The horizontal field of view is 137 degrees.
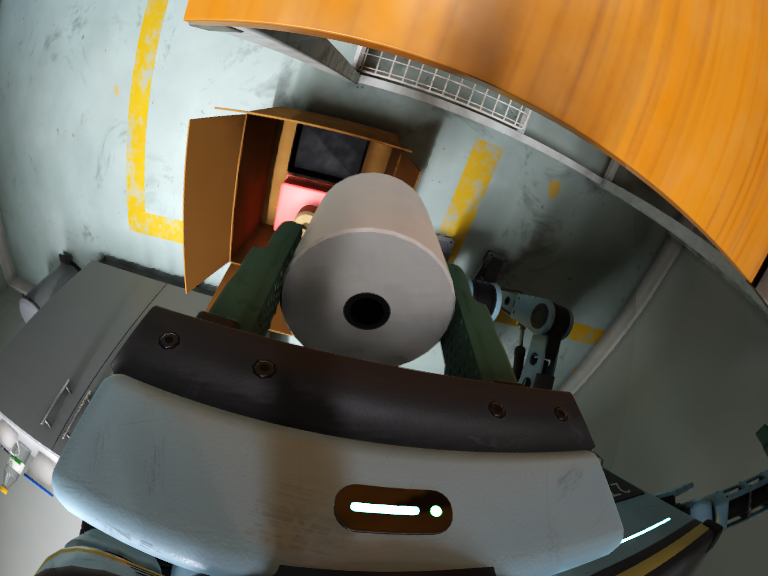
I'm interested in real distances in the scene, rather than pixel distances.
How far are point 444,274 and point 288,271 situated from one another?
5.5 cm

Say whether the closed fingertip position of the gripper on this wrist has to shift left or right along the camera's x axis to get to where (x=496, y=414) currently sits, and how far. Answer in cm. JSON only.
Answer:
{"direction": "right", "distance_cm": 3.1}

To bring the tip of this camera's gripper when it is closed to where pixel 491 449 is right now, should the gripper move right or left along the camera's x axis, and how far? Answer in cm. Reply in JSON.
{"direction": "right", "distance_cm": 2.8}

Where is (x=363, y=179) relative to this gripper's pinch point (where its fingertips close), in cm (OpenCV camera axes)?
(-0.4, -4.2, 0.4)

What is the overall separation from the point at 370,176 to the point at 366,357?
0.301 feet

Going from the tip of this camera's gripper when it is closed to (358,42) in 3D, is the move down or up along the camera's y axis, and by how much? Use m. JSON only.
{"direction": "up", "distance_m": 0.093}

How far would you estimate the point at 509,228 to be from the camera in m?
1.074

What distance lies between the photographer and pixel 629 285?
1.216 meters

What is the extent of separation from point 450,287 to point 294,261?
2.22 inches

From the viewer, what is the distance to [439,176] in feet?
3.199

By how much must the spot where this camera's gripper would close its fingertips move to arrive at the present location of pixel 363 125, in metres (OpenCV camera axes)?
(-0.054, -0.464, 0.709)

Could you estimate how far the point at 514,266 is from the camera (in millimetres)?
1161

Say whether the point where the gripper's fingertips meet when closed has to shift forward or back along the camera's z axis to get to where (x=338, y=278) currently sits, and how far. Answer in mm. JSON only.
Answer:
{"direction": "back", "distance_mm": 39}

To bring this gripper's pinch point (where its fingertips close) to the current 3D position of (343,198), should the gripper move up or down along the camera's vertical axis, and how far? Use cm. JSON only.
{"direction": "up", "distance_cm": 2.6}

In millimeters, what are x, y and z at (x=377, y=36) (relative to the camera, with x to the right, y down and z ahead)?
(-3, -103, 104)

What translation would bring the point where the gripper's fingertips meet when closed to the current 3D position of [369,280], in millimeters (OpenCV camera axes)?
(1, 10, -39)

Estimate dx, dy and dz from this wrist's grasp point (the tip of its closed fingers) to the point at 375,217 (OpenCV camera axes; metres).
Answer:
(0.004, -0.012, -0.041)

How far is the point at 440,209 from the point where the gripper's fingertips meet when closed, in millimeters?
941

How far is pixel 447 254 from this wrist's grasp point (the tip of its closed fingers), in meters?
0.987

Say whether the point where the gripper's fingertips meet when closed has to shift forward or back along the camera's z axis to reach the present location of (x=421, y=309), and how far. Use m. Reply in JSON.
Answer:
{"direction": "back", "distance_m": 0.031}
